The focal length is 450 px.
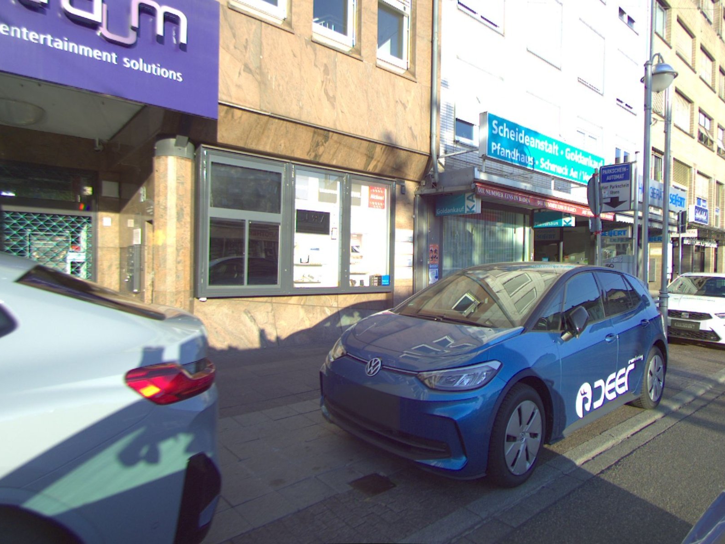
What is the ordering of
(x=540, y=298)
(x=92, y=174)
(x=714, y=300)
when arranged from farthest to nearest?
(x=92, y=174)
(x=714, y=300)
(x=540, y=298)

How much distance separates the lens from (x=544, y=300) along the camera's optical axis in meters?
3.59

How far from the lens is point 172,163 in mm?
6447

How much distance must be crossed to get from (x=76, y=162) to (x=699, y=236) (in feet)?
86.1

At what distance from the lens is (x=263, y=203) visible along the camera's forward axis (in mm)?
7402

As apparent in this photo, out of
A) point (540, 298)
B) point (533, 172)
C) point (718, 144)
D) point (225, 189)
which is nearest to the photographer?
point (540, 298)

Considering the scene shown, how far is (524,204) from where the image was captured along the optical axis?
39.6ft

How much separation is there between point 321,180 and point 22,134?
222 inches

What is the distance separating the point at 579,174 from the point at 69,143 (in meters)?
11.4

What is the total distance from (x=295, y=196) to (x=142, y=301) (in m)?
5.41

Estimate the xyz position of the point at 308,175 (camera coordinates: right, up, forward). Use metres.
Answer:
(-0.96, 1.67, 8.11)

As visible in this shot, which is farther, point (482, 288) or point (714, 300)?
point (714, 300)

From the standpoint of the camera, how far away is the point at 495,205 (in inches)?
445

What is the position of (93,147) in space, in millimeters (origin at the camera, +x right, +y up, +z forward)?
(-5388, 2409, 9164)

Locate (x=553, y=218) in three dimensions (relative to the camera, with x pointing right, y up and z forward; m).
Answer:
(5.16, 1.40, 11.96)

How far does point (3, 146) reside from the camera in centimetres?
836

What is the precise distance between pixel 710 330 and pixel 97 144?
12382 mm

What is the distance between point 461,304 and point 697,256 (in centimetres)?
2335

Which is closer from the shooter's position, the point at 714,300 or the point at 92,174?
the point at 714,300

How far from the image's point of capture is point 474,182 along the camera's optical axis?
8.38 metres

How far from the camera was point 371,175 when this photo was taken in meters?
8.71

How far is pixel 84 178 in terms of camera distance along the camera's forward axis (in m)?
9.23

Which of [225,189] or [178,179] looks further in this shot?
[225,189]
